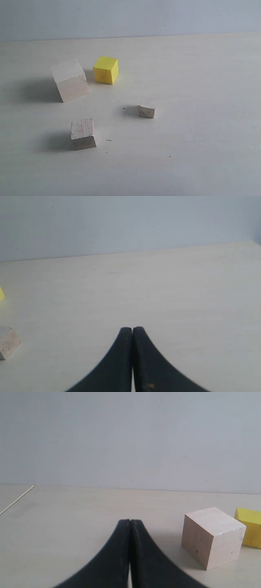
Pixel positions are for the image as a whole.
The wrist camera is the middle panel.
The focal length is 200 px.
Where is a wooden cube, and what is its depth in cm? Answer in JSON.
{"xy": [8, 342], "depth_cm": 34.3}
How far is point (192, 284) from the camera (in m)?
0.494
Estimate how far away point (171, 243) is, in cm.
67.9
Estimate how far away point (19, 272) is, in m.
0.618
